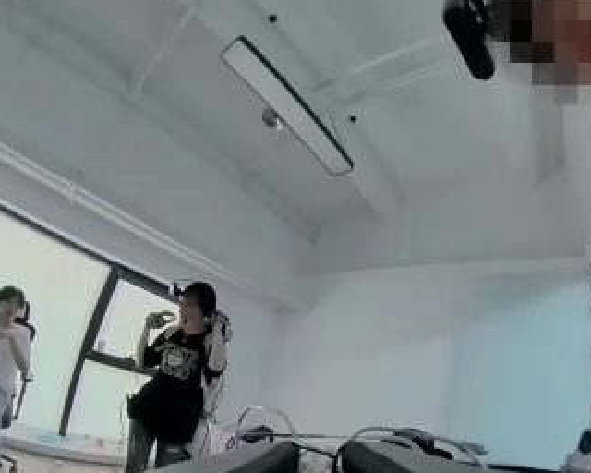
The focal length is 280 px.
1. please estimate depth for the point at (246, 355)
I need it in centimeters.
302 centimeters
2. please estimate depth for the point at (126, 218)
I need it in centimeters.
232 centimeters
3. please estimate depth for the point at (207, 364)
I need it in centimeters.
142 centimeters
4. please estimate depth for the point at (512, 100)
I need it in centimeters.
176 centimeters
